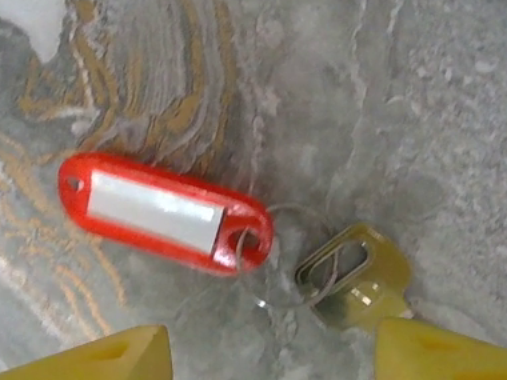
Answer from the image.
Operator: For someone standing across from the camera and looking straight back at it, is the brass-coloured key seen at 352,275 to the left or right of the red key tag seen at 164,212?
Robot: left
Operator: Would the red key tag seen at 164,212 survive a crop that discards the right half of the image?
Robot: yes
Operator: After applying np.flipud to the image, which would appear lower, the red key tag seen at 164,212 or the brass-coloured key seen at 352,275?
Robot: the red key tag
